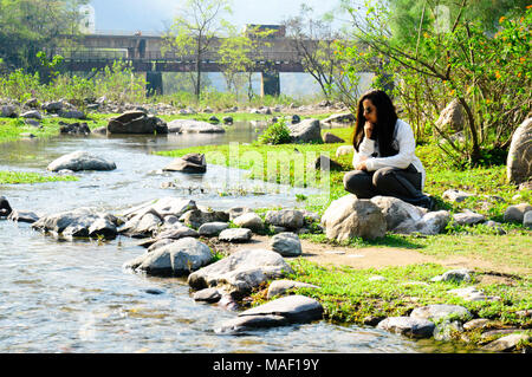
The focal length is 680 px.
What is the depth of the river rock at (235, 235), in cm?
749.6
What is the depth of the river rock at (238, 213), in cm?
856.2
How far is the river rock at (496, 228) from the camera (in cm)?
765.6
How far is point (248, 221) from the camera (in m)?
7.930
